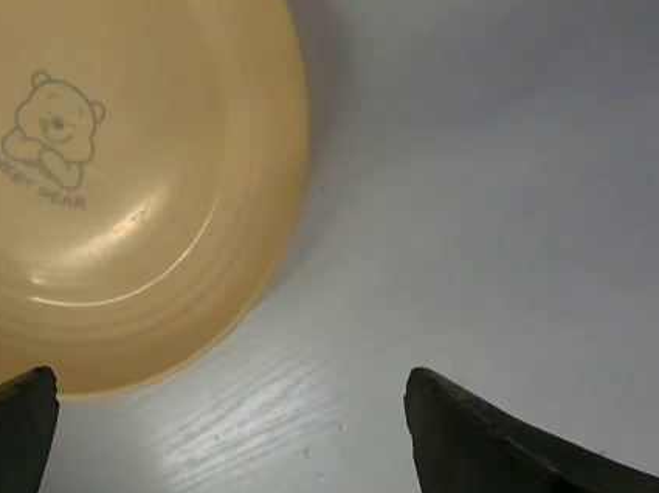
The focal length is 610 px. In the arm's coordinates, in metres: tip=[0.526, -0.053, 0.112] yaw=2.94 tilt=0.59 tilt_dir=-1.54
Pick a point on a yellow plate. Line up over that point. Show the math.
Yellow plate: pixel (34, 140)
Where the gripper would land: (275, 283)
Error right in the picture ~ -0.091 m
Error up in the picture ~ 0.054 m
Picture right, in the arm's axes = (cos(yaw), sin(yaw)) = (cos(2.94), sin(2.94)) = (-0.980, 0.200)
Picture up, in the arm's axes = (-sin(yaw), cos(yaw)) = (-0.200, -0.980)
Move = error right * picture right + error up * picture up = -0.091 * (-0.980, 0.200) + 0.054 * (-0.200, -0.980) = (0.078, -0.071) m
Goal = tip + move = (0.526, -0.053) + (0.078, -0.071) = (0.604, -0.124) m
Distance to move = sqrt(0.078**2 + (-0.071)**2) = 0.105 m
Lined up before the move (within 0.02 m)? 0.105 >= 0.02, so no
